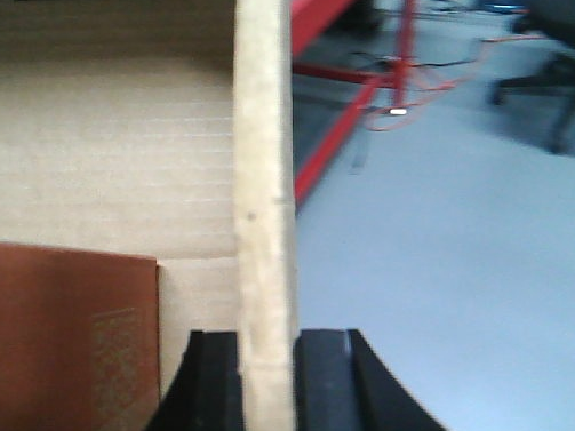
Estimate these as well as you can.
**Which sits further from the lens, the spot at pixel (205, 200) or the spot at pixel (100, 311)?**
The spot at pixel (205, 200).

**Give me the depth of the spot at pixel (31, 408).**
0.16 meters.

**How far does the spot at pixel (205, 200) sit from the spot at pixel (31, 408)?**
0.13 meters.

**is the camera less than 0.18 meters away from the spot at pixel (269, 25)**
Yes.

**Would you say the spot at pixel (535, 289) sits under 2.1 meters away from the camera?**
Yes.

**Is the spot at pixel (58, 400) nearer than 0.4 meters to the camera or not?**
Yes.

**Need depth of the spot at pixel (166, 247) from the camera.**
0.27 meters.

